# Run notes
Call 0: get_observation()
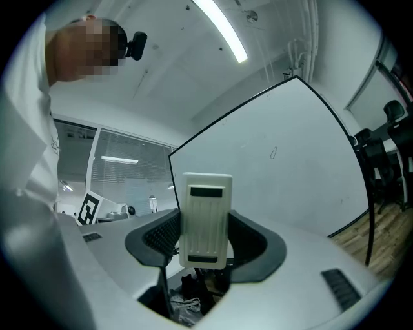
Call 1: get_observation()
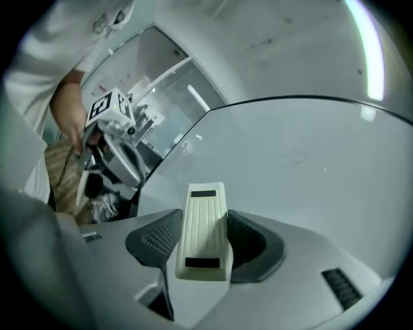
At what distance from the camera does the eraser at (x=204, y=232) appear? 4.0 inches, roughly.
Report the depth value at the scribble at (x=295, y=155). Depth: 6.2 inches.
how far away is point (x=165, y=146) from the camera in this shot Estimated at 54.0 inches.
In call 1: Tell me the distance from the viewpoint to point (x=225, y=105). Close to 59.5 inches.
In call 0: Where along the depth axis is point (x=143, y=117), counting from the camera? Close to 62.4 inches.
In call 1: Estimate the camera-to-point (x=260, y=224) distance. It's roughly 2.8 inches from the lens.
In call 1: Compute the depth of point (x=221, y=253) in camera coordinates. 3.3 inches or so.
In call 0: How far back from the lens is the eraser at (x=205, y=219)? It's about 3.5 inches away.
